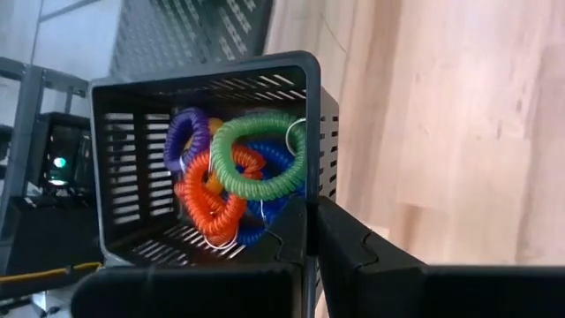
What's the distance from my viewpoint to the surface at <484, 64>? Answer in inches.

9.4

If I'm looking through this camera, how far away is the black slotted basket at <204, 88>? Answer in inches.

5.7

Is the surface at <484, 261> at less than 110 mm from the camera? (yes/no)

no

